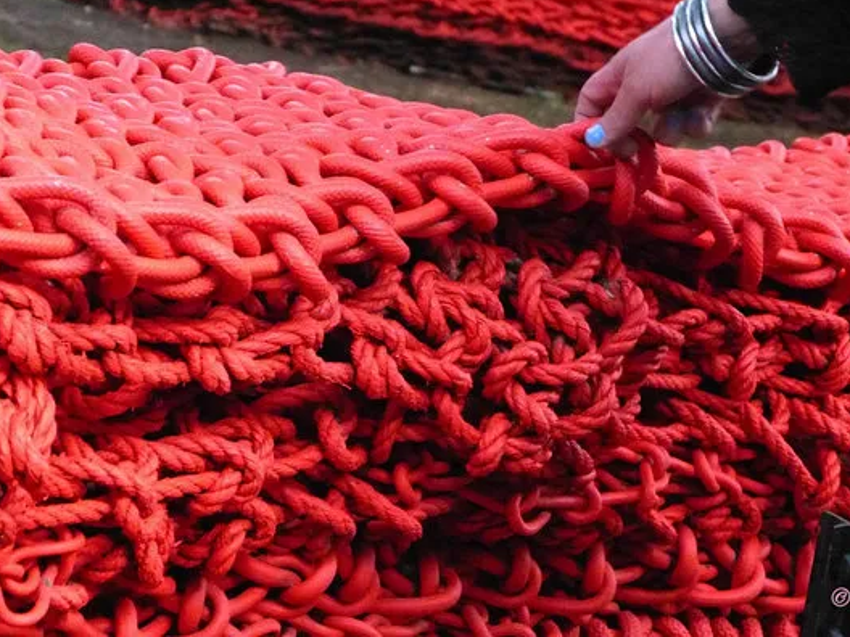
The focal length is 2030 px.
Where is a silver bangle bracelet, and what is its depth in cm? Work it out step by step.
Location: (712, 50)
Edge pixels: (676, 5), (746, 92)
Apparent span = √((746 − 676)² + (92 − 5)²) = 112 px
True span ≈ 6.5 cm
Depth = focal length × true span / apparent span = 2030 × 6.5 / 112 = 117.8 cm
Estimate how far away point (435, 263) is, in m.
1.20
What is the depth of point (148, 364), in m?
1.08
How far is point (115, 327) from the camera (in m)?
1.07
